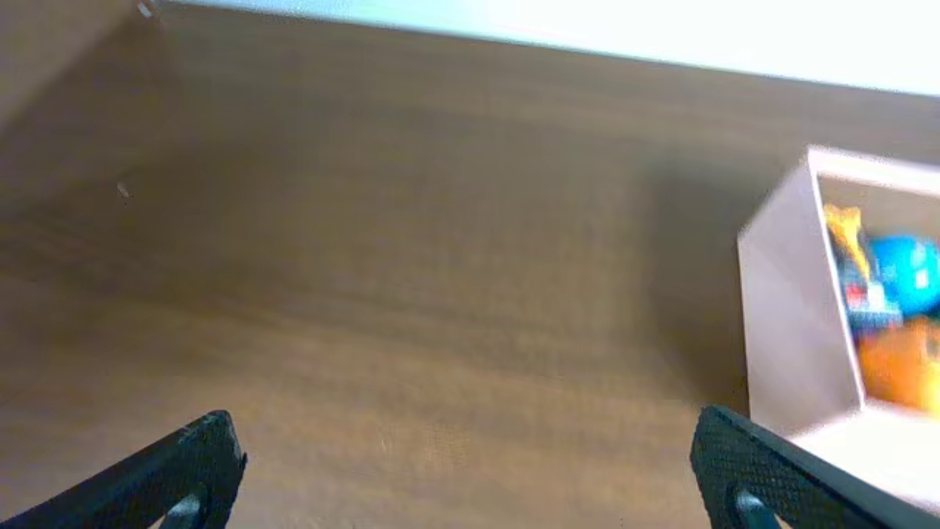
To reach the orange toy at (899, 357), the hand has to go right.
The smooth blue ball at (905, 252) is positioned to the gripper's right.
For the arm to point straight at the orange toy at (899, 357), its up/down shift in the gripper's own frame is 87mm down.
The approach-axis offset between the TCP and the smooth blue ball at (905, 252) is 236mm.
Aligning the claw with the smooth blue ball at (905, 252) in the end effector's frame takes 308mm to the right and 66mm down.
